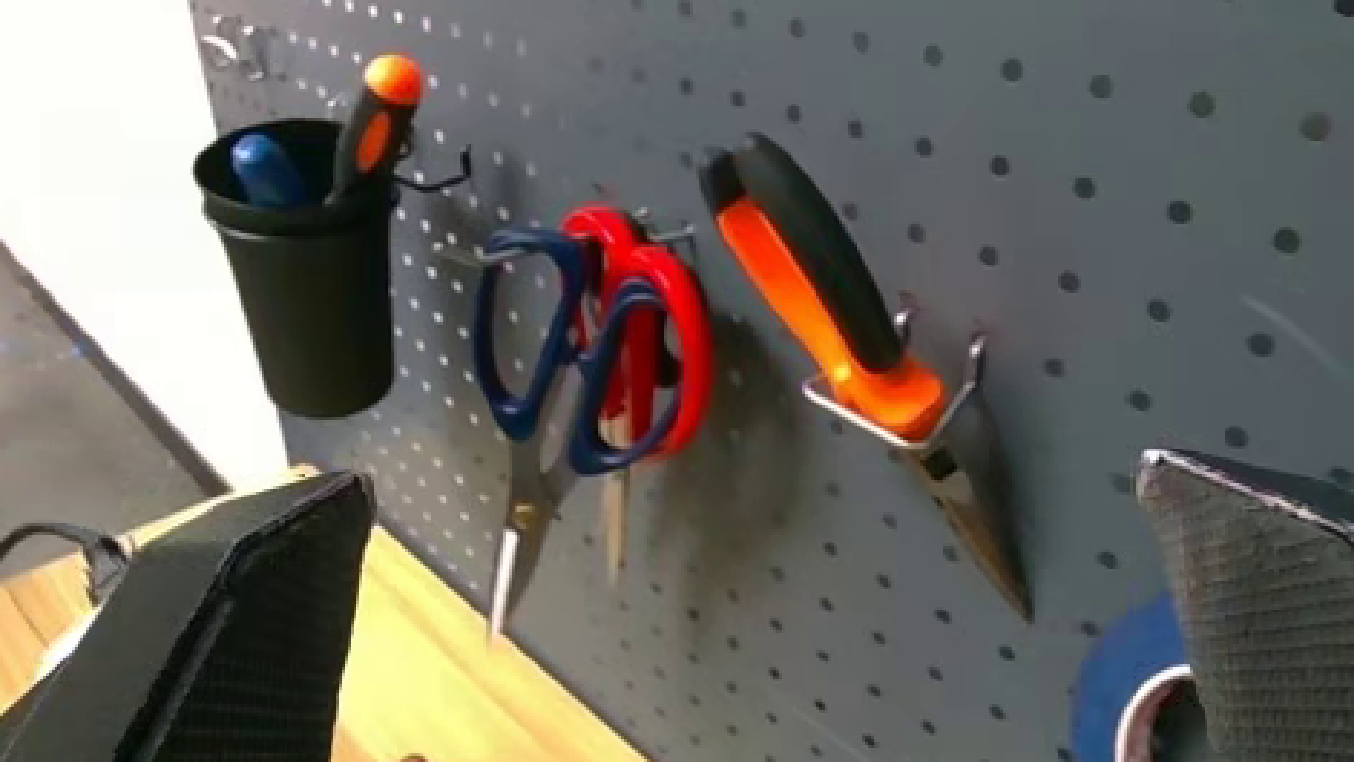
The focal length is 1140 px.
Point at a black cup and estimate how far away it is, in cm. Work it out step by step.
Pixel: (311, 265)
Edges: (271, 121), (371, 403)
Apparent span = √((371 − 271)² + (403 − 121)²) = 299 px
True span ≈ 12.5 cm
Depth = focal length × true span / apparent span = 1140 × 12.5 / 299 = 47.7 cm
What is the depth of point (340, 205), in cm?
42.8
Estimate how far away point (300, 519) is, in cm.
8.6
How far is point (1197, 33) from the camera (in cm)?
23.4
